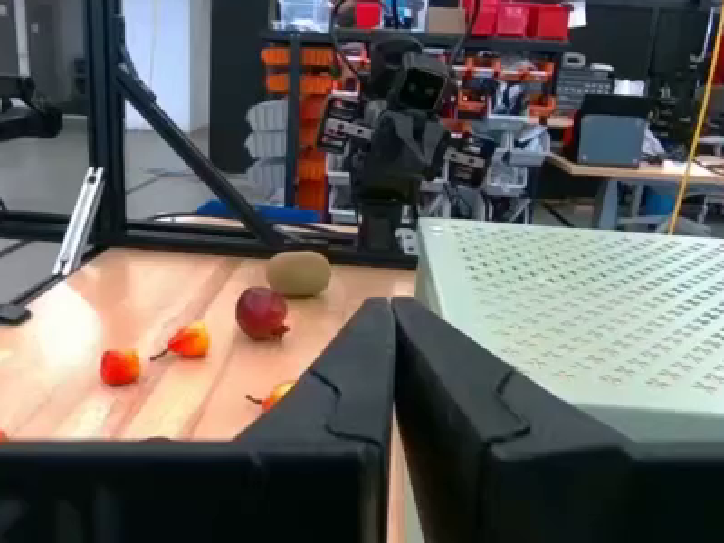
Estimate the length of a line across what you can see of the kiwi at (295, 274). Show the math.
Physical size ≈ 7.0 cm
Endpoints: (266, 274), (330, 274)
Apparent size = 330 - 266 = 64 px
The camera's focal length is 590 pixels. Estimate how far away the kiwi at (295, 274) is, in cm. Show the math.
Depth = focal length * physical size / apparent size = 590 * 7.0 / 64 = 64.5 cm
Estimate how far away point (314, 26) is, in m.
2.750
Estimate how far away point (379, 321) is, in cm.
9.3
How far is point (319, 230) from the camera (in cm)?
86.3
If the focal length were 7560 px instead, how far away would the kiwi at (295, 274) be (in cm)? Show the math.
Depth = focal length * physical size / apparent size = 7560 * 7.0 / 64 = 826.9 cm
